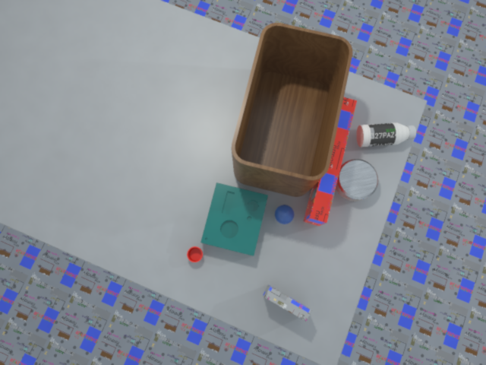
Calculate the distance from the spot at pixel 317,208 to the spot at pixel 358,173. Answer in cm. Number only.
12.8

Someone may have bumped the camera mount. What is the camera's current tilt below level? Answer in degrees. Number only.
79

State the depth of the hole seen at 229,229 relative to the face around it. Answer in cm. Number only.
0.7

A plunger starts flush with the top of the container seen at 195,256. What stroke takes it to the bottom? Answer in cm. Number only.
1.8

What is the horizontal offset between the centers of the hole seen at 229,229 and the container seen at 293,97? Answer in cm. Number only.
24.3

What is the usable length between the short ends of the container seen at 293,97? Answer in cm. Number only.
25.8

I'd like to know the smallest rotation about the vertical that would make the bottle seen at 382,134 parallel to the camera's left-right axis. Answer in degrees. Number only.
4

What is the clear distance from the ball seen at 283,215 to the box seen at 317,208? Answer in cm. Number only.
2.3

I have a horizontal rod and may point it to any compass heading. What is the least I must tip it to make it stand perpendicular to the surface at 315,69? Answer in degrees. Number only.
0

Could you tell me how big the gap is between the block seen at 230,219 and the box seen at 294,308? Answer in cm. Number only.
6.3

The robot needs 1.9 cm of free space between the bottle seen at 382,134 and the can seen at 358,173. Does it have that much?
yes

